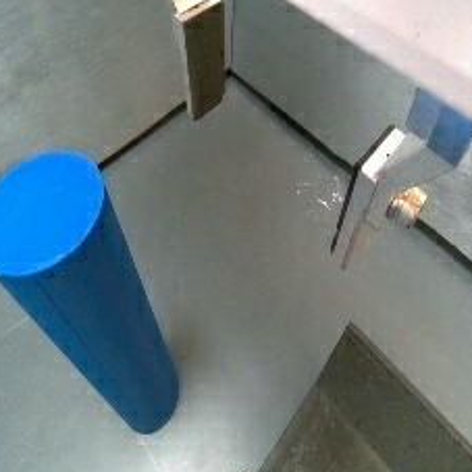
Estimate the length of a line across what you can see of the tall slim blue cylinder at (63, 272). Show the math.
Physical size: about 12.0 cm
Endpoints: (22, 162), (118, 415)
Size in the image = sqrt((118 - 22)^2 + (415 - 162)^2) = 271 px
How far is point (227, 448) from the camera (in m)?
0.207
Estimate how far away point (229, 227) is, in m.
0.289
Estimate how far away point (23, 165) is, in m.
0.113
